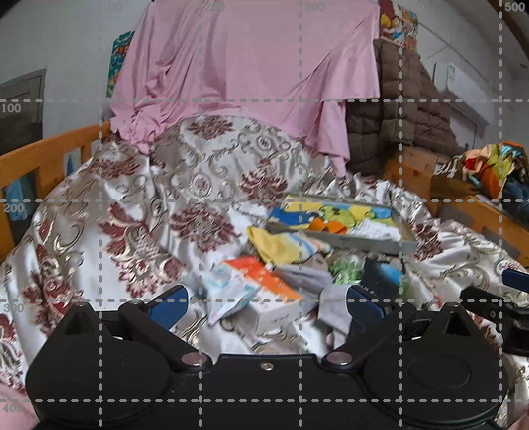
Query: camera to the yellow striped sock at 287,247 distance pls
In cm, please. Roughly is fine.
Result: 41 centimetres.
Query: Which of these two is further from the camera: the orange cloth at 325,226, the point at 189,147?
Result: The point at 189,147.
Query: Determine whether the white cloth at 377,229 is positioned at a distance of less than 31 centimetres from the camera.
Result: No.
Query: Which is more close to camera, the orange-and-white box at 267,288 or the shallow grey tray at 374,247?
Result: The orange-and-white box.
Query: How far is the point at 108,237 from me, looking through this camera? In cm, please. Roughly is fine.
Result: 29 centimetres.
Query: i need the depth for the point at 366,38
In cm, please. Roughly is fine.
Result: 81 centimetres.
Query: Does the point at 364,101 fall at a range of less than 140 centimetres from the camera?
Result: Yes.
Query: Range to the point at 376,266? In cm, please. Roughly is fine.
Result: 38 centimetres.
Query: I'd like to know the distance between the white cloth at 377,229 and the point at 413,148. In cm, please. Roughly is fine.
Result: 50 centimetres.
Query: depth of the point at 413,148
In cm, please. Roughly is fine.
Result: 81 centimetres.
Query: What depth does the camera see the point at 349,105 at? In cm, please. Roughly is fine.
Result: 92 centimetres.
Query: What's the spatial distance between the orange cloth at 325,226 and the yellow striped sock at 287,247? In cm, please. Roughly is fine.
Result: 17 centimetres.
